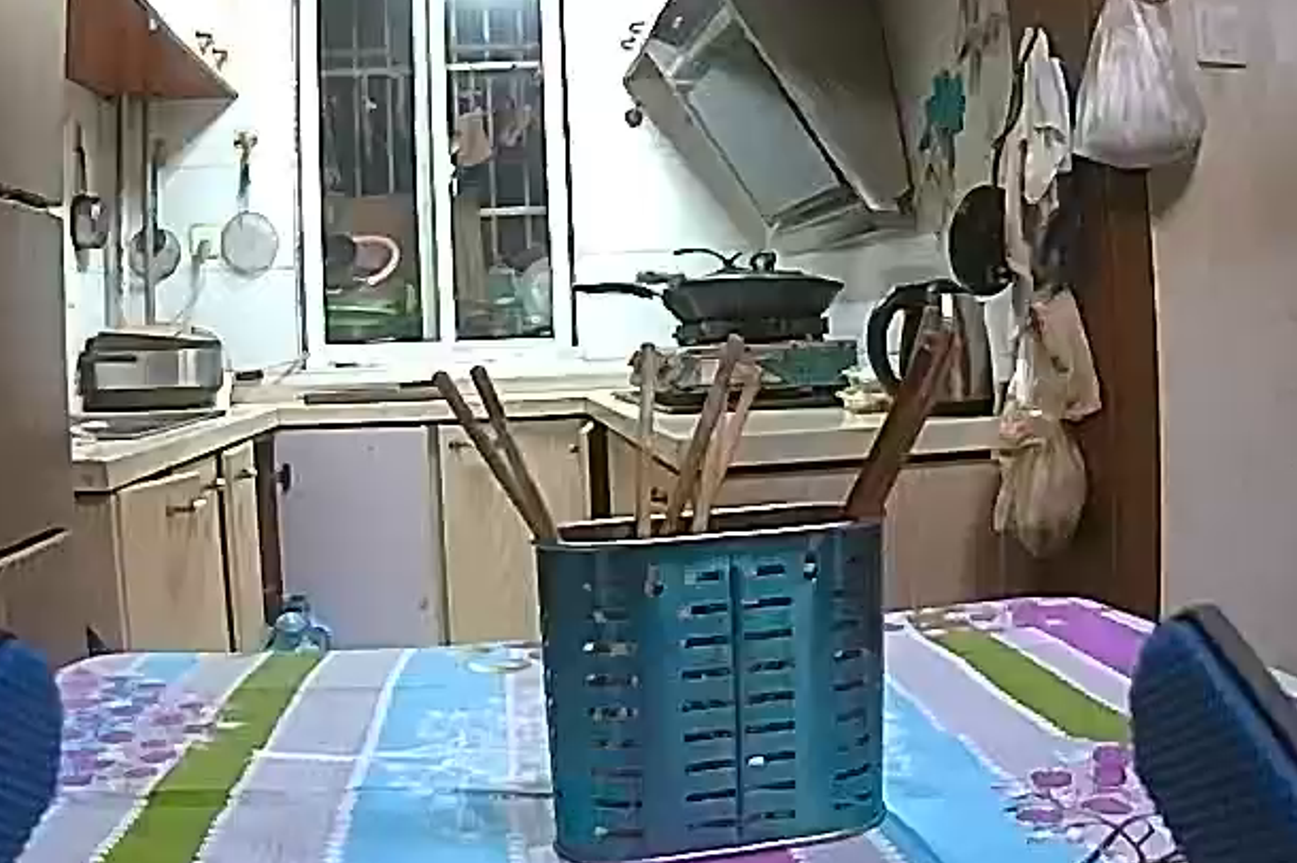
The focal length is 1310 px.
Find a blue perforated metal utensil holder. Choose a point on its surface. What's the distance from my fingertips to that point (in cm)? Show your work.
Where the fingertips would meet: at (591, 619), depth ≈ 13.1 cm
Blue perforated metal utensil holder: at (715, 670), depth ≈ 51.8 cm
Forward = object depth − fingertip depth = 51.8 − 13.1 = 38.7 cm
Right of the fingertips ≈ 5.0 cm
Down from the fingertips ≈ 12.6 cm
Straight-line distance = √(forward² + right² + down²) = √(38.7² + 5.0² + 12.6²) = 41.0 cm
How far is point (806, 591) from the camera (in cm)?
52.7
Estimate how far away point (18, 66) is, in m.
1.226
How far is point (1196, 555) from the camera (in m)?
1.566
